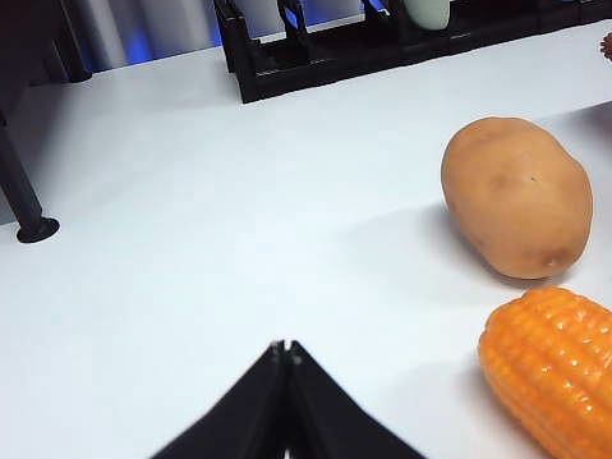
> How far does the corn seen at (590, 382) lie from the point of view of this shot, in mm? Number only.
187
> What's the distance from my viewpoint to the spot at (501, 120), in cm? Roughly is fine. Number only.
30
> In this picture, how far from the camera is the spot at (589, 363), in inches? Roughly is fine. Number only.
8
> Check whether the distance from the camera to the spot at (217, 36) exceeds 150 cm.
no
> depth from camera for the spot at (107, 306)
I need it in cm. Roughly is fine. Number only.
33
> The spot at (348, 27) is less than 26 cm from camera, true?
no
